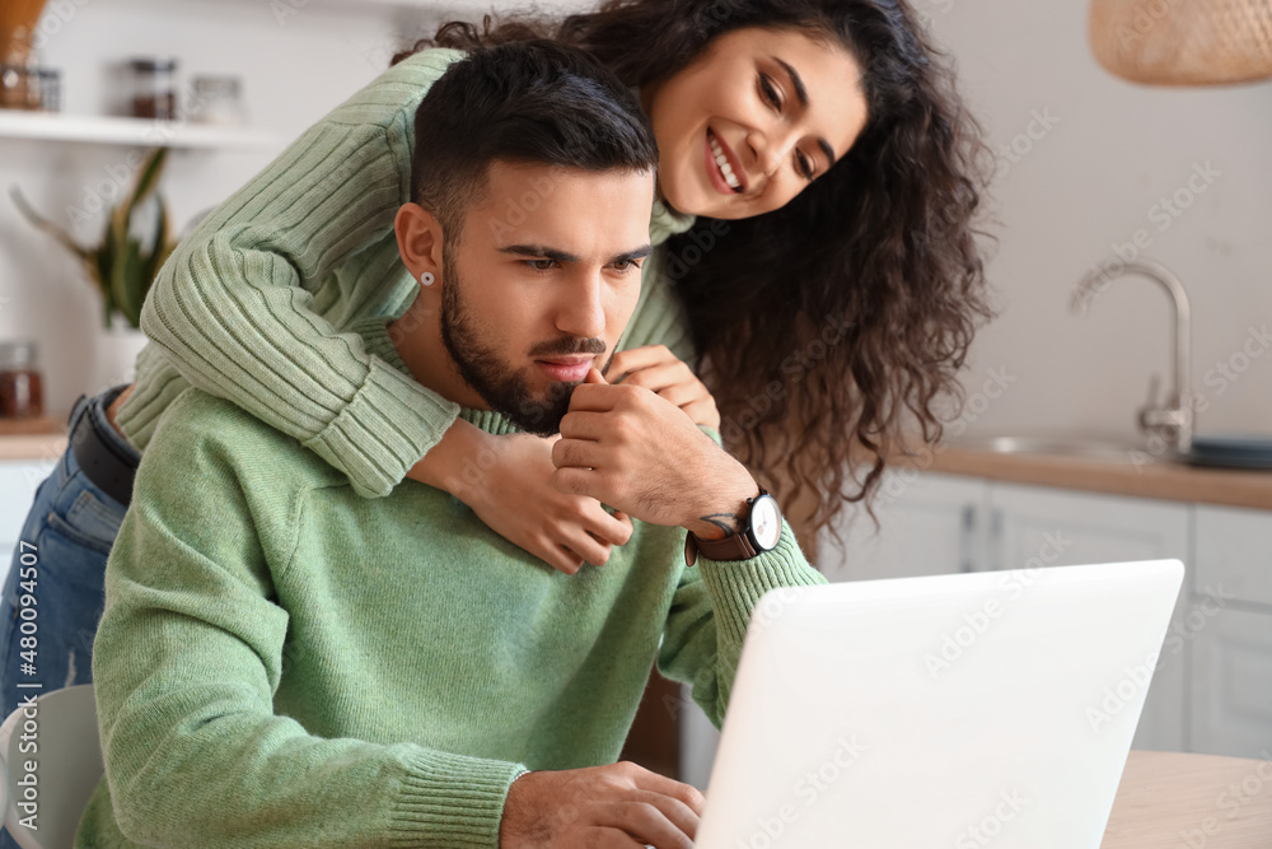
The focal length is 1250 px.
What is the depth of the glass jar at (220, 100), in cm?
288.7
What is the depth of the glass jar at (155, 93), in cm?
283.0
